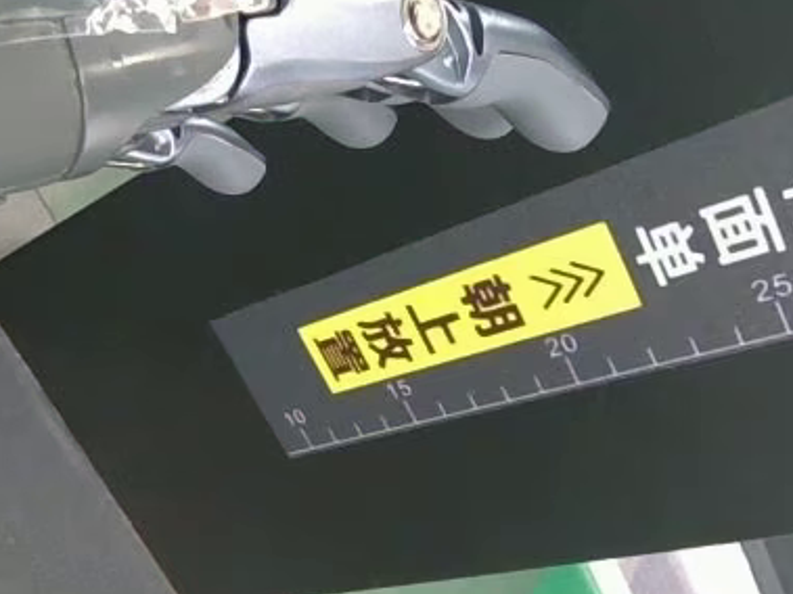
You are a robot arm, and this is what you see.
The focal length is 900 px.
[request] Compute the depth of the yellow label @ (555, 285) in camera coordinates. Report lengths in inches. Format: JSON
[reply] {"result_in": 7.2}
